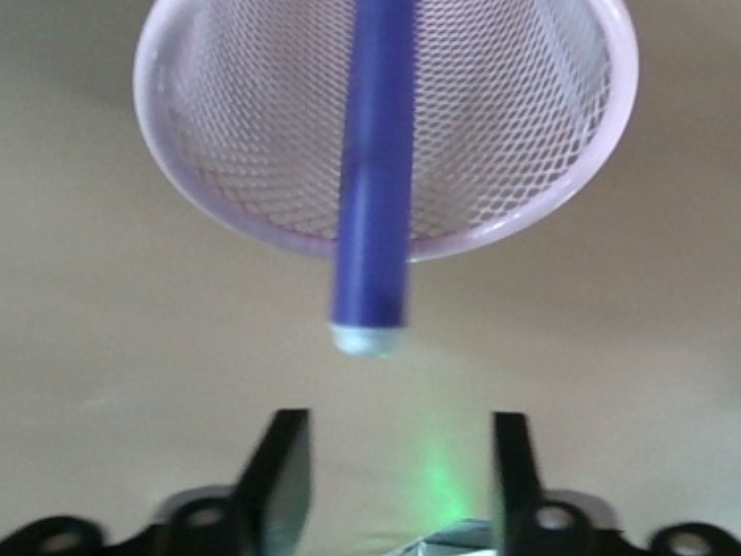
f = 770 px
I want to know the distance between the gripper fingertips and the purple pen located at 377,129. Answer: I estimate 0.073 metres.
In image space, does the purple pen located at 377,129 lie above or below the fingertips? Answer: The purple pen located at 377,129 appears above the fingertips in the picture.
